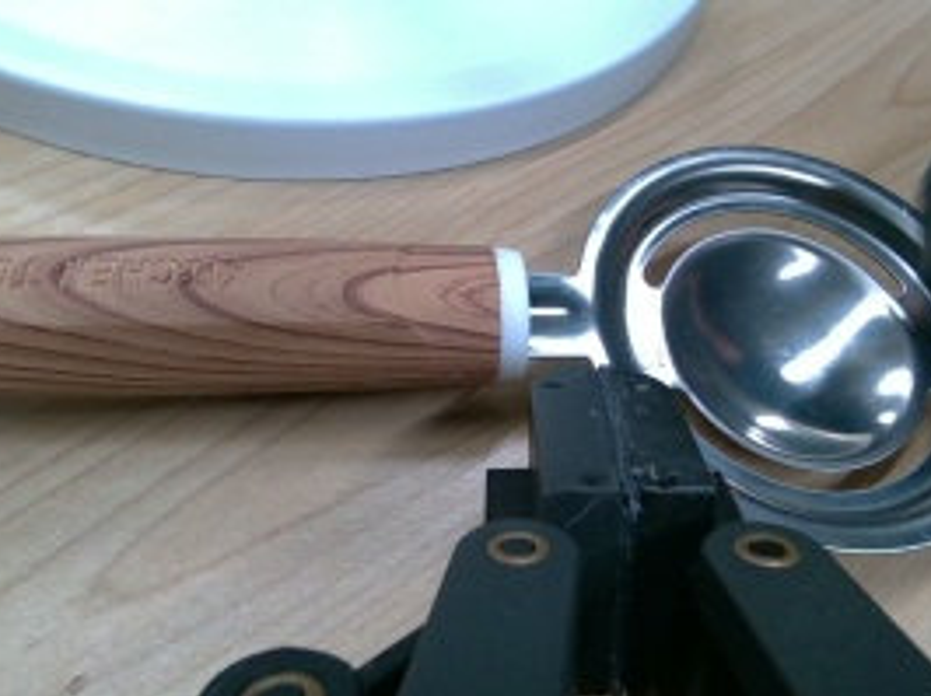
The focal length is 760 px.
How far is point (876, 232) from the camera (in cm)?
12.7
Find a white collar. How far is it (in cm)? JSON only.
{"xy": [512, 316], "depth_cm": 10.2}
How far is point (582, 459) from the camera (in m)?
0.077
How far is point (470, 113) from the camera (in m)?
0.129
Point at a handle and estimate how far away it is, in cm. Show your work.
Pixel: (127, 313)
Endpoints: (141, 239), (141, 393)
Size in pixels = 393 − 239 = 154 px
Physical size ≈ 2.0 cm
Distance from the camera = focal length × physical size / size in pixels = 760 × 2.0 / 154 = 9.9 cm
